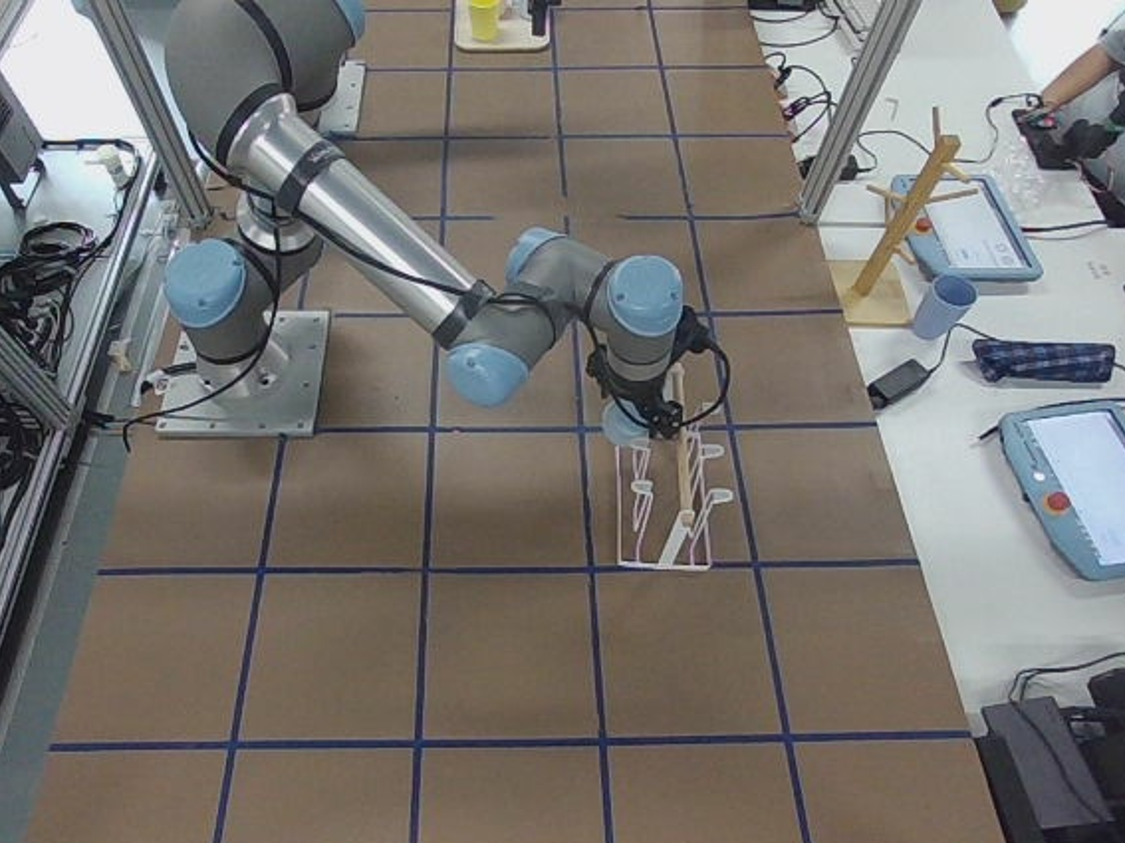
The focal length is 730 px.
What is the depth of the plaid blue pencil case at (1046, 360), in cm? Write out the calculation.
Actual size ≈ 24.0 cm
Edges: (977, 360), (1116, 360)
Size in the image = 1116 − 977 = 139 px
Depth = focal length × actual size / size in the image = 730 × 24.0 / 139 = 126.0 cm
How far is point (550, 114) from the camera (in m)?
1.571
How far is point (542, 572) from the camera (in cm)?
105.9
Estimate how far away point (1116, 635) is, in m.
1.084
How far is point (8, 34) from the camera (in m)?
1.733
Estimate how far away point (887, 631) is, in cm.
100.7
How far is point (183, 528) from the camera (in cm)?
109.5
